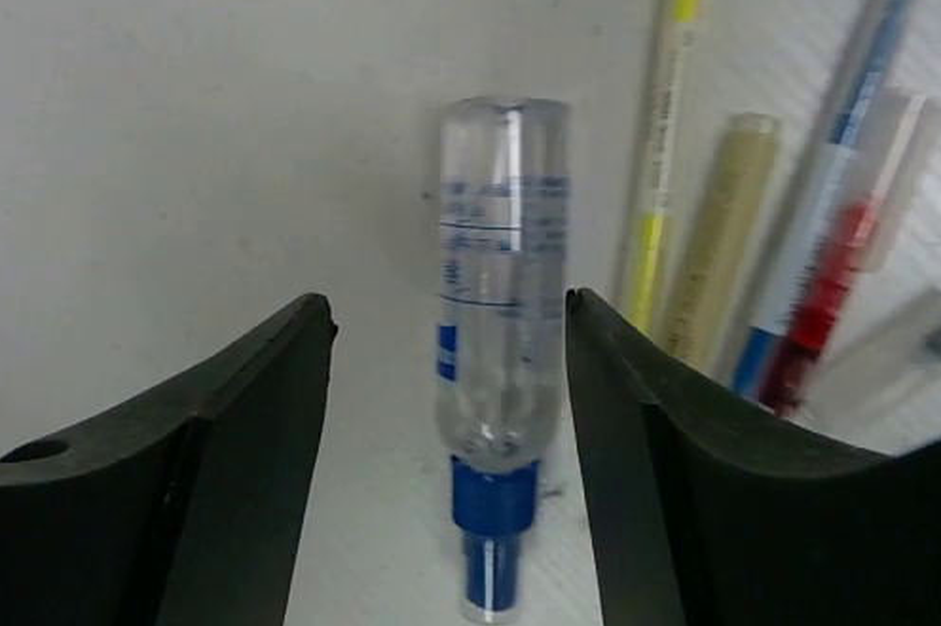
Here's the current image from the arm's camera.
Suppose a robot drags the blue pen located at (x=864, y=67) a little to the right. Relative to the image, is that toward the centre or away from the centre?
away from the centre
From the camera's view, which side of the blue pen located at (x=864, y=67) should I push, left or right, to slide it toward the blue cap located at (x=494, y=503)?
right
